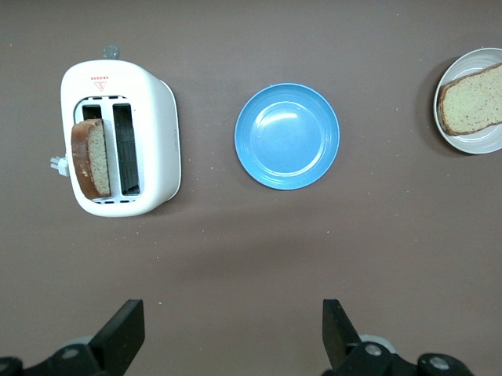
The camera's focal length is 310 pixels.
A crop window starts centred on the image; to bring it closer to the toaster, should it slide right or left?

left

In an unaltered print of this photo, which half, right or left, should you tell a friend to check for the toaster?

left

